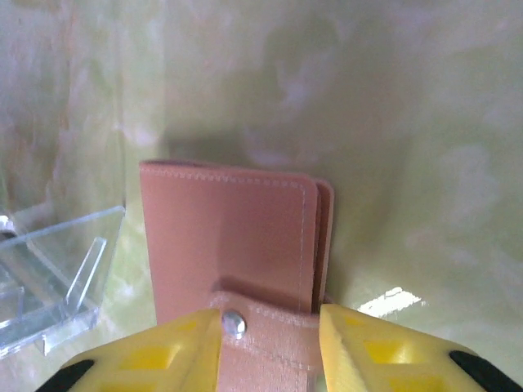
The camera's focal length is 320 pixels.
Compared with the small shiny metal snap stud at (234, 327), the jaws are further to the right in the image.
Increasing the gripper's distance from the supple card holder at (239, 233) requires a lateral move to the right.
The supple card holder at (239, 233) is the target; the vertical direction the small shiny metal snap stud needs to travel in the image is up.
